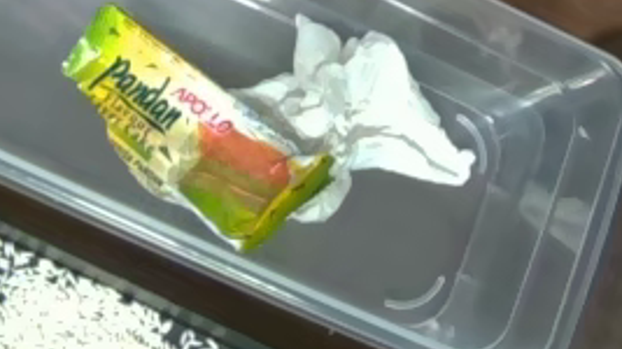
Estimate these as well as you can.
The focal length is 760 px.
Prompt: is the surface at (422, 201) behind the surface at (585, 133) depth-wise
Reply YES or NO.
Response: YES.

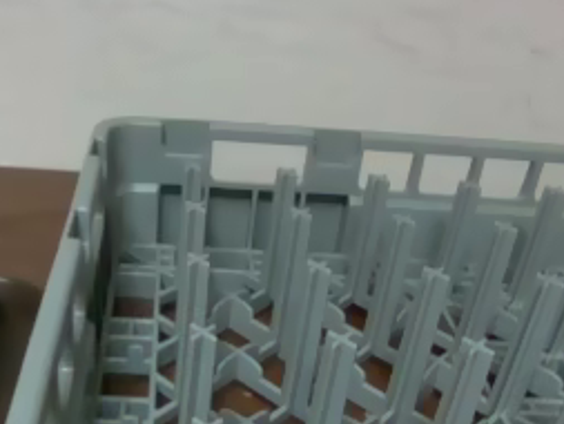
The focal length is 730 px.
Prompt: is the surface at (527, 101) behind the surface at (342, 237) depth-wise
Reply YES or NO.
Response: YES.

